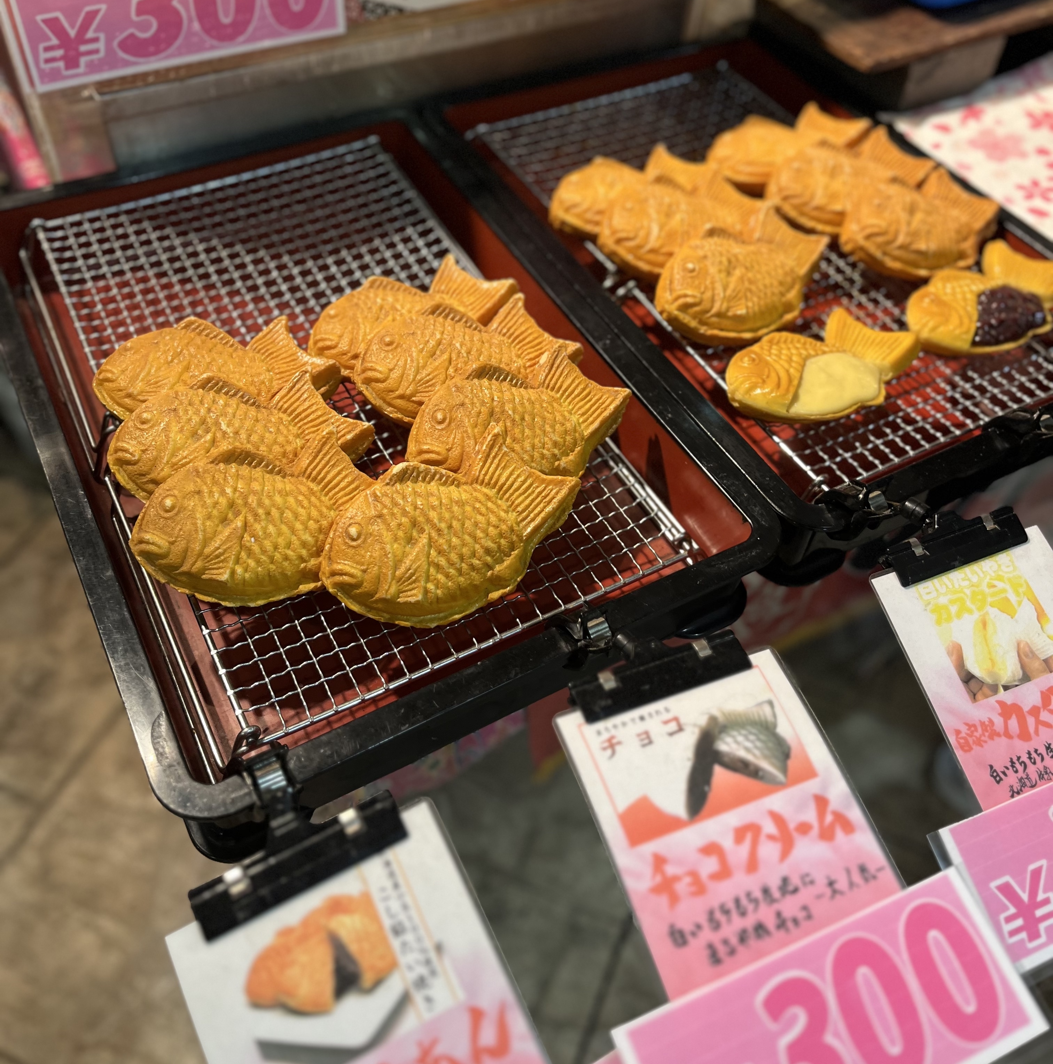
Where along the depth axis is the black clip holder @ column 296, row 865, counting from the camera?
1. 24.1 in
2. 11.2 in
1
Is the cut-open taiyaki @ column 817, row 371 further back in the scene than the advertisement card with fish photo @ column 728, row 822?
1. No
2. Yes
2
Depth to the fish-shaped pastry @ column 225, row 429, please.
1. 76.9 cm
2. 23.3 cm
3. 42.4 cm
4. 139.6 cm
1
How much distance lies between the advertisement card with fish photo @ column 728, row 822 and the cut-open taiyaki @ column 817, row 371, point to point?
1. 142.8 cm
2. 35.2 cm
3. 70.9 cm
2
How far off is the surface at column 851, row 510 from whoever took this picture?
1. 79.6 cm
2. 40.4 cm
1
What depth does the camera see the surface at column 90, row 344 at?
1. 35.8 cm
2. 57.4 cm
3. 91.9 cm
3
